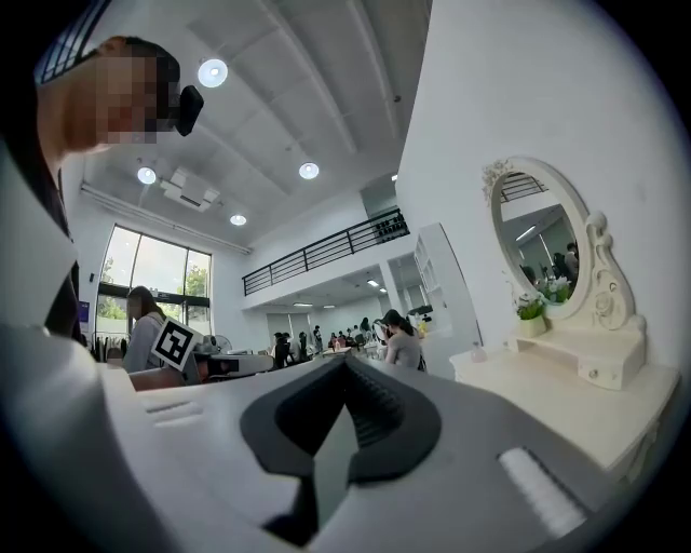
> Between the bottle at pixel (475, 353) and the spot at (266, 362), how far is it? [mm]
960
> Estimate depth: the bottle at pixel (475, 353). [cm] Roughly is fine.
67
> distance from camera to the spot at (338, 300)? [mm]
6610
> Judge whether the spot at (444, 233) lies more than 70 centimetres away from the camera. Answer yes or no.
Yes.
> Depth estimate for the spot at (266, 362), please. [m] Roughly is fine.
0.23
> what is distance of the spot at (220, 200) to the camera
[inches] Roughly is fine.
181
